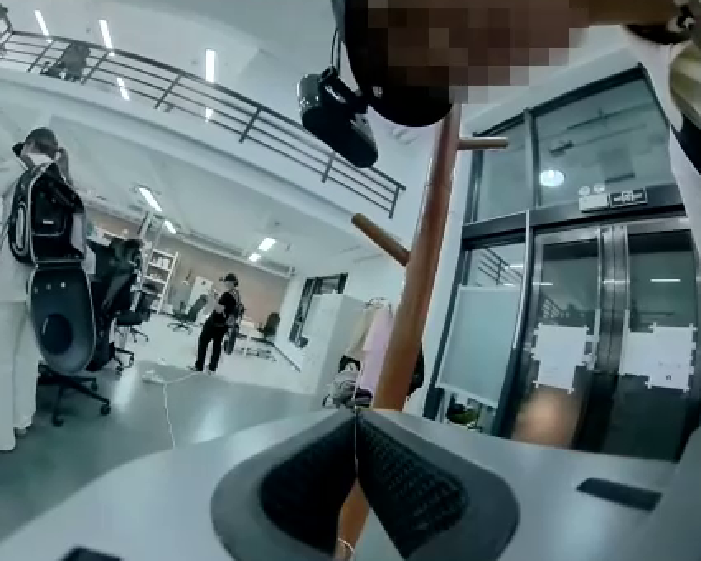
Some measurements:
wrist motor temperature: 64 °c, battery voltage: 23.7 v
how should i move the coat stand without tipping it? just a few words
grip the main post, keep it upright

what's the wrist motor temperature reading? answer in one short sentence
the wrist motor is at 64 °c.

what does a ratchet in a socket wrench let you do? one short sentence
it lets you keep turning a bolt one way without taking the wrench off between strokes.

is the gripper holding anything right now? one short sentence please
it doesn't look like it's holding anything.

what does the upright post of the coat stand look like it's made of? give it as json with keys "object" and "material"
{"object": "coat stand post", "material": "wood"}

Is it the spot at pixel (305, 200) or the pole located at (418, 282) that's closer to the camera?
The pole located at (418, 282).

